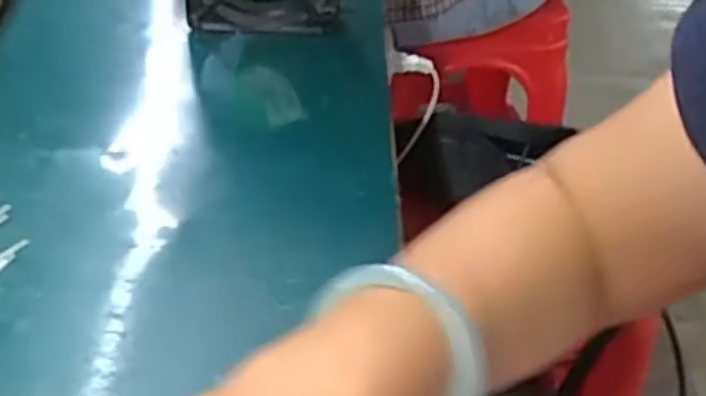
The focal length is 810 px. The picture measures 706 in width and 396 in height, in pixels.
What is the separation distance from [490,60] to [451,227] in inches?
38.20

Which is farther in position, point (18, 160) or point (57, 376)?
point (18, 160)

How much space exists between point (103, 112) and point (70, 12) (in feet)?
0.399

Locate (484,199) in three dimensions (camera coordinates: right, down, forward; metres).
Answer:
(0.058, 0.001, 0.375)

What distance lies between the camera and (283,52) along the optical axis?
0.644 m

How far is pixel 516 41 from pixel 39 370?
102.3cm

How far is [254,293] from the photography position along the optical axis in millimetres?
429

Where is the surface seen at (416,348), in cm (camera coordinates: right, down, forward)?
(2.0, 4.9, 26.8)

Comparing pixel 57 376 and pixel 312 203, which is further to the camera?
pixel 312 203

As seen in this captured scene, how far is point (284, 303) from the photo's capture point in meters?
0.426

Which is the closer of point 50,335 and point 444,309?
point 444,309

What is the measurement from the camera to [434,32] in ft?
3.802

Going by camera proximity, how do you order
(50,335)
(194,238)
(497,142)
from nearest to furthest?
(50,335), (194,238), (497,142)

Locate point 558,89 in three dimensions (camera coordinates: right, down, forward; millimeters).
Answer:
(331, -177, 1369)

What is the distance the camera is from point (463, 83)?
1.637m

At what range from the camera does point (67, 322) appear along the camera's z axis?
1.325 ft

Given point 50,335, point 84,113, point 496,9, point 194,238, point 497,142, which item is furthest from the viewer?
point 496,9

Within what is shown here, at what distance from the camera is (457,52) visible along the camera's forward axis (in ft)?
4.052

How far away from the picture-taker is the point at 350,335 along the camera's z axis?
0.889 feet

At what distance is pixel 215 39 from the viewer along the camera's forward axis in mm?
640

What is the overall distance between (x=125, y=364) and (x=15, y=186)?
0.161 meters

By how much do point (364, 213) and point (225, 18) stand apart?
238 mm

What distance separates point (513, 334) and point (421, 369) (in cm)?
9.6
